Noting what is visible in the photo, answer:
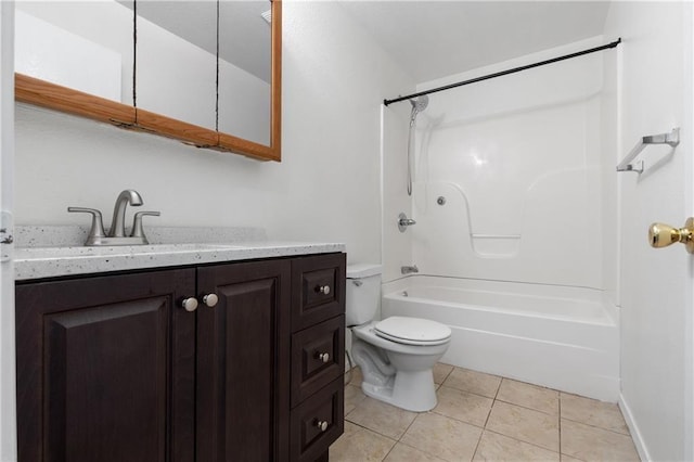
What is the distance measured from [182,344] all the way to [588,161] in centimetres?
293

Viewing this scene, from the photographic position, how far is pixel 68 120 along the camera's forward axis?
969 mm

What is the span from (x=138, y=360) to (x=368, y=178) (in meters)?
1.95

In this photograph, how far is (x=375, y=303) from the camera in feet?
6.45

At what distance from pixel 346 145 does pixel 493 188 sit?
1476 mm

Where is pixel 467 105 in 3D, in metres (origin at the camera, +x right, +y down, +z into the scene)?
(1.11, -1.15, 2.97)

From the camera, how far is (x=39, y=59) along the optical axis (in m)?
0.90

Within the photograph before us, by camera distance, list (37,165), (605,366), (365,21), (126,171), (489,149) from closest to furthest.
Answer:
(37,165) → (126,171) → (605,366) → (365,21) → (489,149)

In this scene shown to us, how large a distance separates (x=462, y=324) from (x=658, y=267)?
4.00ft

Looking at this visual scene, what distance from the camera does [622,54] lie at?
177 cm

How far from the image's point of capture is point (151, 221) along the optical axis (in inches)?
45.7

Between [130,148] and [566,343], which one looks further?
[566,343]

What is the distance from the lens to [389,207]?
2680 millimetres

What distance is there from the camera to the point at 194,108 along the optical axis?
127 centimetres

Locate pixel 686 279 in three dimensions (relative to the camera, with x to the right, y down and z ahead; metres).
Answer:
(0.83, 0.12, 0.78)

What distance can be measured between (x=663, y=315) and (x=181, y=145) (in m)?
1.83

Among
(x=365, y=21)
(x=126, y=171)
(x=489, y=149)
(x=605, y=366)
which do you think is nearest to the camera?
(x=126, y=171)

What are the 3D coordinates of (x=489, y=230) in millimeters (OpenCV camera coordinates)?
(1264, -5, 2854)

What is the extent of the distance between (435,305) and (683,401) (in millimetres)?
1459

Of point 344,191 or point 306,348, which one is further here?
point 344,191

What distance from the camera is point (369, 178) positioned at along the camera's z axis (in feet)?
7.96

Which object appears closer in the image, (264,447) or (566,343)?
(264,447)

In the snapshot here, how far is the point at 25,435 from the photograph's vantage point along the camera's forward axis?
53cm
